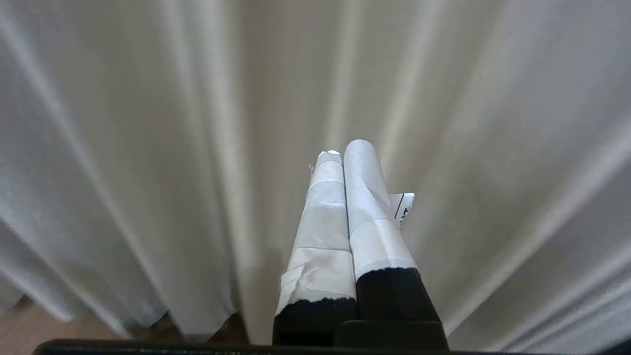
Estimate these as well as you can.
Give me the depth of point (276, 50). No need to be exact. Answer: Point (276, 50) sits about 18 in away.
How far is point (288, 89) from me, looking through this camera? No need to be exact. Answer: It's roughly 20 in from the lens.
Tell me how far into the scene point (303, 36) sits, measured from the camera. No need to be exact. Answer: 17 in.
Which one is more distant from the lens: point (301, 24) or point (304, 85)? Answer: Looks like point (304, 85).
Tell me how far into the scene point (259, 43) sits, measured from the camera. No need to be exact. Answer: That's 18 in.
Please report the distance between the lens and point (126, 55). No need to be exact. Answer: The depth is 19 in.
